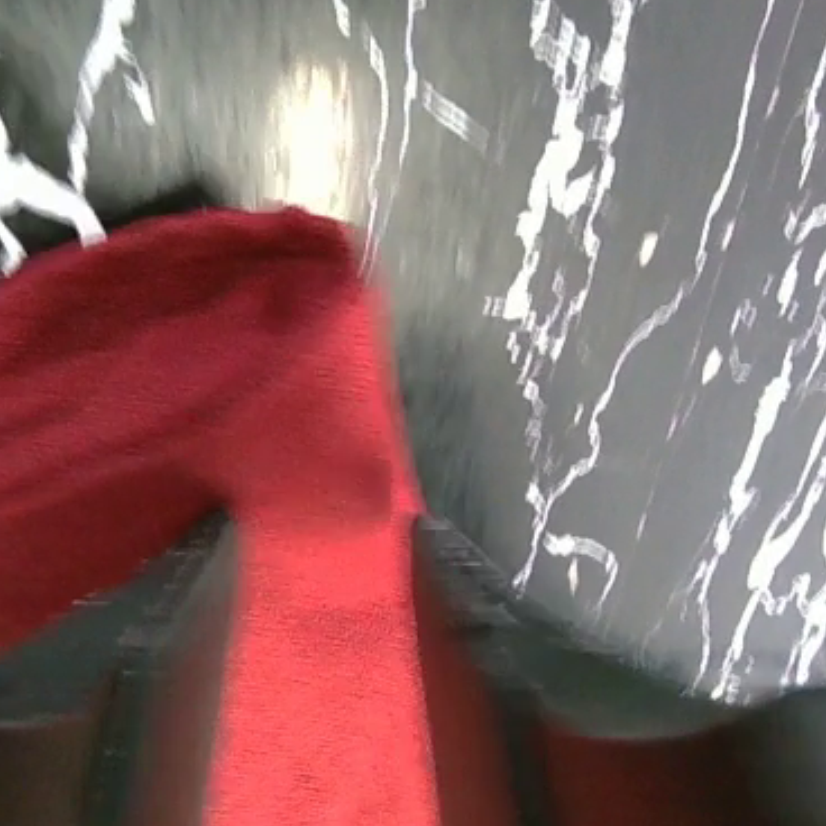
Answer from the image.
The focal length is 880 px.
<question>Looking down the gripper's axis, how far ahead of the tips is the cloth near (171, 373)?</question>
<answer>Around 5mm to go.</answer>
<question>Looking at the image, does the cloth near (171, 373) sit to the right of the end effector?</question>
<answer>No.</answer>
